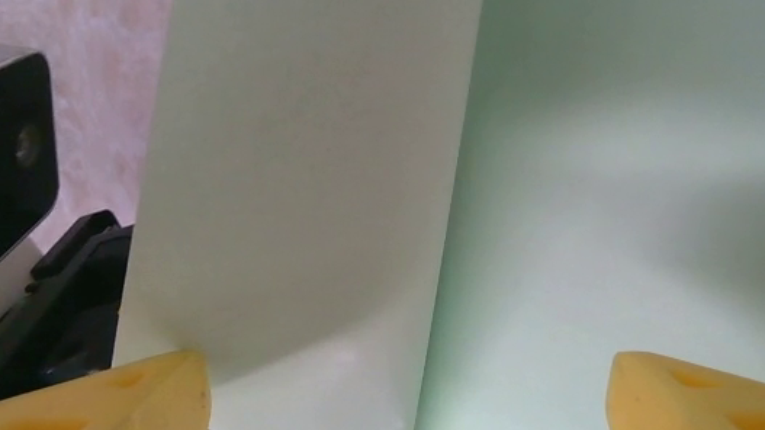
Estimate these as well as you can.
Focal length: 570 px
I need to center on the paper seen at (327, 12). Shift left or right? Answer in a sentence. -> To center on the paper seen at (327, 12), the arm must translate left.
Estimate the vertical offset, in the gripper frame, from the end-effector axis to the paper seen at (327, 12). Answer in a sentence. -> For the arm to point straight at the paper seen at (327, 12), its up/down shift in the gripper's own frame is 2.1 inches up.
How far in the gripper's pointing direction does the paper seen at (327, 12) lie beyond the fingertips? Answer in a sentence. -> The along-axis distance from the fingertips to the paper seen at (327, 12) works out to 1.0 inches.
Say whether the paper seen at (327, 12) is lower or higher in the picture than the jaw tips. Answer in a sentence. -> The paper seen at (327, 12) is higher in the picture.
